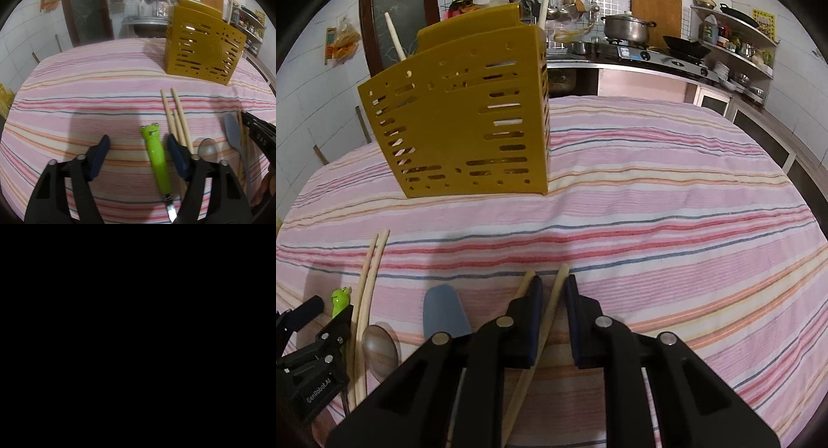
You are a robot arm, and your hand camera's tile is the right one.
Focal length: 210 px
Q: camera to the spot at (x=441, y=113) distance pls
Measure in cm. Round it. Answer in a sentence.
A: Its depth is about 12 centimeters.
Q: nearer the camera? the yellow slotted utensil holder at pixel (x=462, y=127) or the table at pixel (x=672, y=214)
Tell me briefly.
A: Closer: the yellow slotted utensil holder
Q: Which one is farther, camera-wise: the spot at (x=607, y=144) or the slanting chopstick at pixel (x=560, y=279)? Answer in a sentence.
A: The spot at (x=607, y=144) is the farther one.
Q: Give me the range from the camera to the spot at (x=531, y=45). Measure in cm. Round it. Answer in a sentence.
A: I'd say 9 centimeters.
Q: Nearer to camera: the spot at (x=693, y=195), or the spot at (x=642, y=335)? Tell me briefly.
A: Going with the spot at (x=642, y=335).
